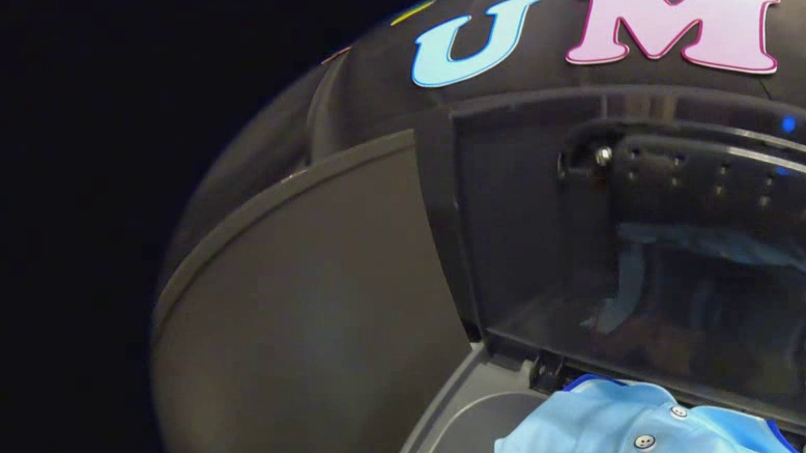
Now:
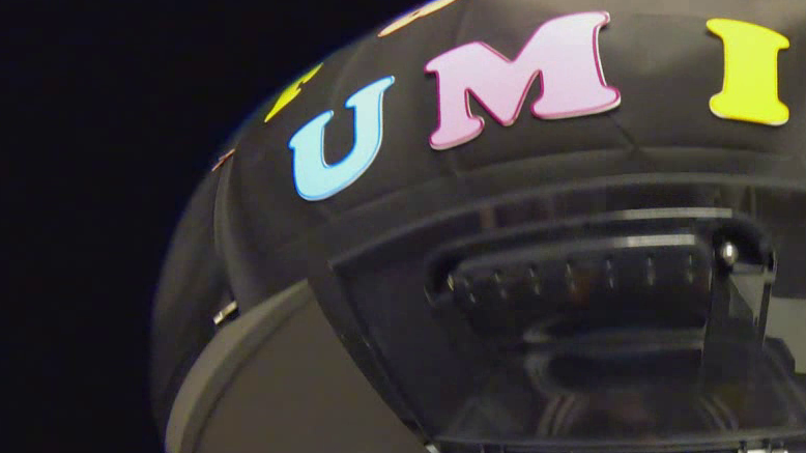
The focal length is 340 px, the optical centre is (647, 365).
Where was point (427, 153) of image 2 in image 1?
[560, 64]
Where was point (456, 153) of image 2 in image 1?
[591, 70]
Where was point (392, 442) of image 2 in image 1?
[429, 332]
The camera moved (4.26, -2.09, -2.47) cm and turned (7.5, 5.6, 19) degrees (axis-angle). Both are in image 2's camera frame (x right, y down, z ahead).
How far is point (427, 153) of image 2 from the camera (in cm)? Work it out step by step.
In image 1: (560, 64)
Lens distortion: too large to triangulate
Depth ≈ 40.9 cm
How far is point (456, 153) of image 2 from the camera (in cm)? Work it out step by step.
In image 1: (591, 70)
Lens distortion: too large to triangulate
Depth ≈ 42.7 cm
